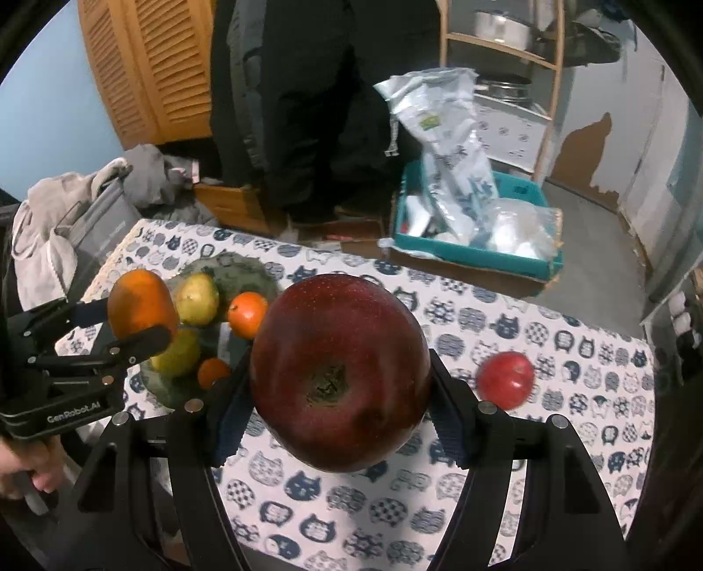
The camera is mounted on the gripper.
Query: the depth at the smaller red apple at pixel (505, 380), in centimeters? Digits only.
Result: 24.2
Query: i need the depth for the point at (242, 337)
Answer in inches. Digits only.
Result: 12.9
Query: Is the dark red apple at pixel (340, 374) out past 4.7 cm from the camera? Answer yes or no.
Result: Yes.
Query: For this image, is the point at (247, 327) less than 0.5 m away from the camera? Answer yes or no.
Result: Yes.
